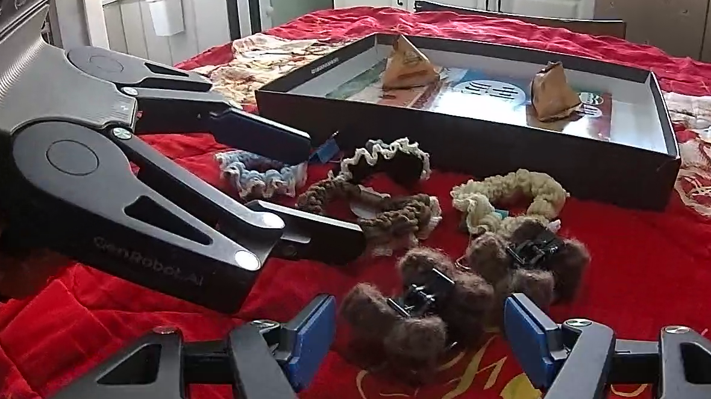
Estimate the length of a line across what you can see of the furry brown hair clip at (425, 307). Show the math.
Real size ≈ 5.3 cm
Edges: (368, 351), (471, 273)
Size in pixels = √((471 − 368)² + (351 − 273)²) = 129 px
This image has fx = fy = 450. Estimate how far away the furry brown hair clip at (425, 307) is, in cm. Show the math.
Distance from the camera = focal length × real size / size in pixels = 450 × 5.3 / 129 = 18.5 cm
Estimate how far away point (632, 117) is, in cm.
38.1
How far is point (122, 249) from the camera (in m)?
0.100
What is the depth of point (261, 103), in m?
0.348
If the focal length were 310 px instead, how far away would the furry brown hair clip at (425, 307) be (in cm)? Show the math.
Distance from the camera = focal length × real size / size in pixels = 310 × 5.3 / 129 = 12.7 cm
